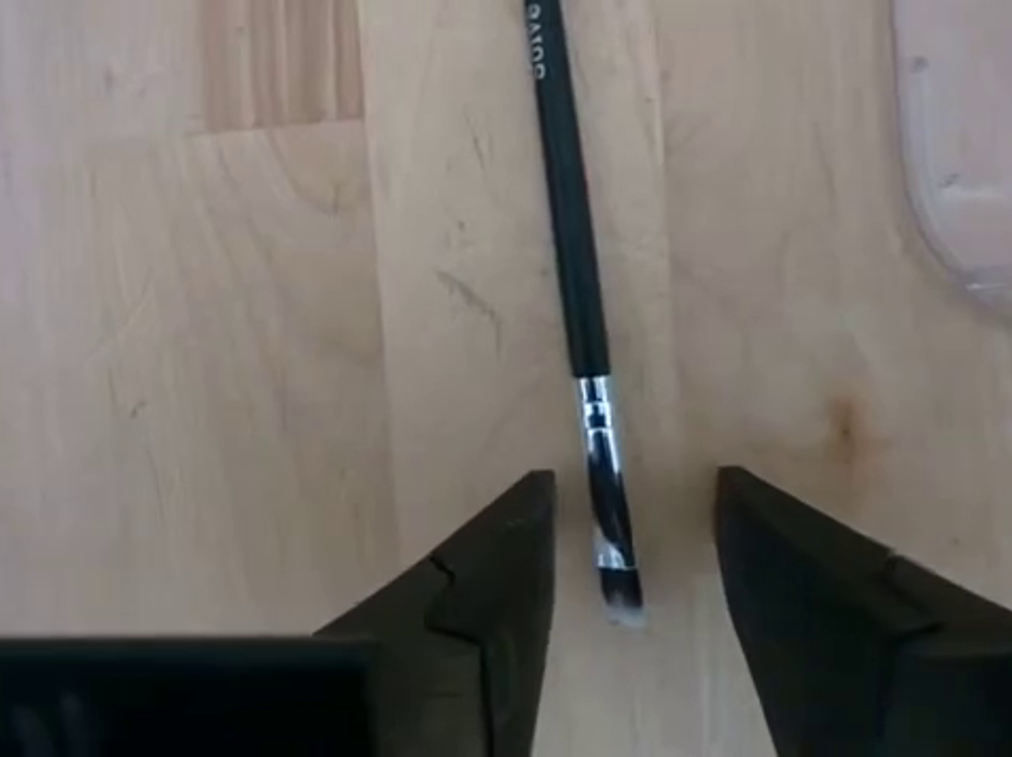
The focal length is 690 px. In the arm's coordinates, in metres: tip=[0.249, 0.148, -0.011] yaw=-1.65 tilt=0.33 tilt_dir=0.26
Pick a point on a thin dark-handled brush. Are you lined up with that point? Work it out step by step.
Thin dark-handled brush: at (569, 206)
Spot straight below the gripper: (631, 496)
Error right in the picture ~ -0.010 m
Error up in the picture ~ 0.045 m
Picture right, in the arm's axes = (cos(yaw), sin(yaw)) = (cos(-1.65), sin(-1.65)) = (-0.079, -0.997)
Picture up, in the arm's axes = (-sin(yaw), cos(yaw)) = (0.997, -0.079)
Move = error right * picture right + error up * picture up = -0.010 * (-0.079, -0.997) + 0.045 * (0.997, -0.079) = (0.046, 0.006) m
Target = tip + move = (0.249, 0.148) + (0.046, 0.006) = (0.295, 0.154) m
Length of the move = sqrt(0.046**2 + 0.006**2) = 0.046 m
Lined up (within 0.02 m)? 0.046 >= 0.02, so no
